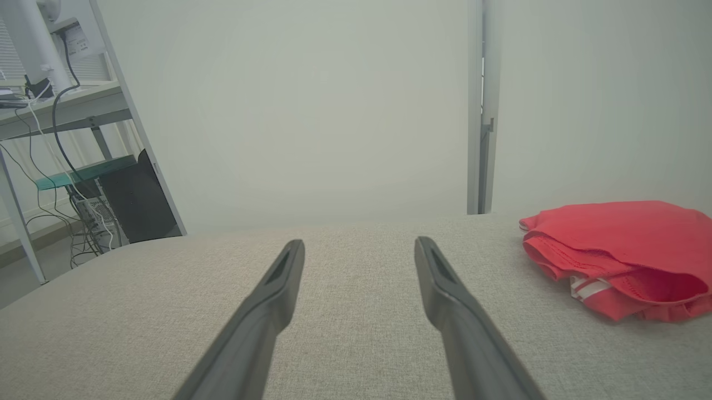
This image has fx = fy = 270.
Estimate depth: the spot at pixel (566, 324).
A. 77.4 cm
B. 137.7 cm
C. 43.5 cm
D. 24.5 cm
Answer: D. 24.5 cm
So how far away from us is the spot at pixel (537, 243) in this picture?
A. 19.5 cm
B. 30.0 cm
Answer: B. 30.0 cm
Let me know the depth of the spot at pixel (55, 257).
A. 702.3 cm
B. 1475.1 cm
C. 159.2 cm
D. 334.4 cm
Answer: C. 159.2 cm
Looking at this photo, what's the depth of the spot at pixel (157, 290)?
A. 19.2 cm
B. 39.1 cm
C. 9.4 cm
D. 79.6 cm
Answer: B. 39.1 cm
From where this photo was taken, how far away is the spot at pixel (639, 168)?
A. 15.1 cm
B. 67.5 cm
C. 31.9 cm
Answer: B. 67.5 cm
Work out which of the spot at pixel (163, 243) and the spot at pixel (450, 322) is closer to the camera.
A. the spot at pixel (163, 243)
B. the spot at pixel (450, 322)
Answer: B. the spot at pixel (450, 322)
